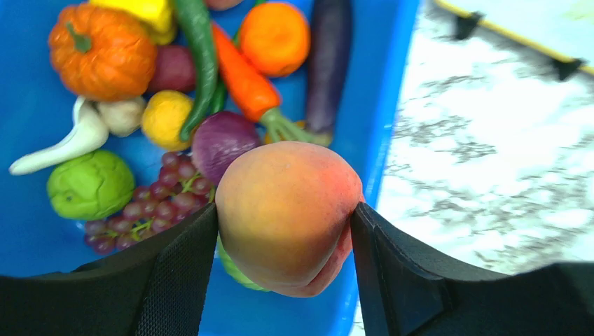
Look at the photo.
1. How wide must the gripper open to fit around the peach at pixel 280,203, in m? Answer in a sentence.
The real-world width of the peach at pixel 280,203 is close to 0.06 m.
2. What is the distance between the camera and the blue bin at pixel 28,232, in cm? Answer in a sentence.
The blue bin at pixel 28,232 is at a depth of 26 cm.
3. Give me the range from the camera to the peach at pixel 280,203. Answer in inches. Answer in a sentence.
The peach at pixel 280,203 appears at a camera distance of 5 in.
